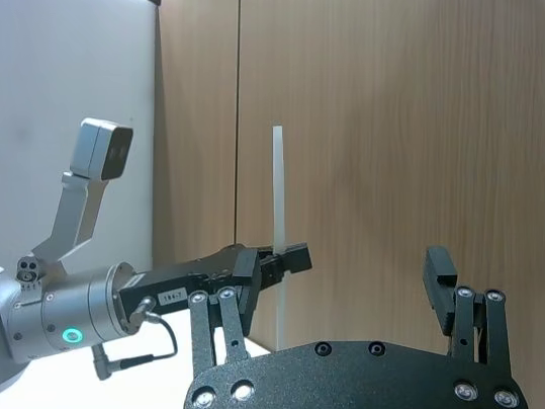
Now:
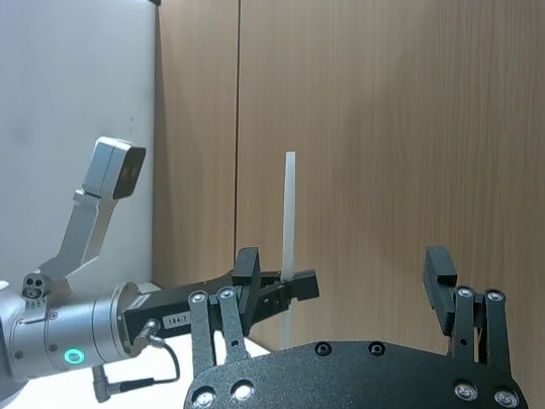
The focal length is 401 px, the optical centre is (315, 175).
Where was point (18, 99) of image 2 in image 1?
[18, 99]
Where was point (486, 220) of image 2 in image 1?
[486, 219]
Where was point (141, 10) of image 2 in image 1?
[140, 10]
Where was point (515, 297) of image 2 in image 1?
[515, 296]
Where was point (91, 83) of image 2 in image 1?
[91, 83]
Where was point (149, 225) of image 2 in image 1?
[148, 225]
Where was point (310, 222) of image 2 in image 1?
[310, 221]
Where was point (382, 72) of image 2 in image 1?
[382, 72]
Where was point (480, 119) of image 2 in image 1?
[480, 119]
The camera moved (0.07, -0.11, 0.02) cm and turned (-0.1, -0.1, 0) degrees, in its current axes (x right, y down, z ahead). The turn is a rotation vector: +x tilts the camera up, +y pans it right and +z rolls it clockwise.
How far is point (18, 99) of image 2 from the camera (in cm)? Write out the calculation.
In image 1: (18, 99)
Lens distortion: small
Corrected for the turn = (18, 99) rotated by (0.1, 0.1, 0) degrees = (19, 98)
Shift in x = 19 - 18 = 1 px, too small to triangulate
Depth by eye ≈ 78.2 cm
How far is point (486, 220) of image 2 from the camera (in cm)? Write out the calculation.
In image 1: (486, 219)
Lens distortion: small
Corrected for the turn = (486, 219) rotated by (0.1, 0.1, 0) degrees = (487, 218)
Shift in y = 218 - 220 = -2 px, too small to triangulate
Depth by eye ≈ 40.2 cm
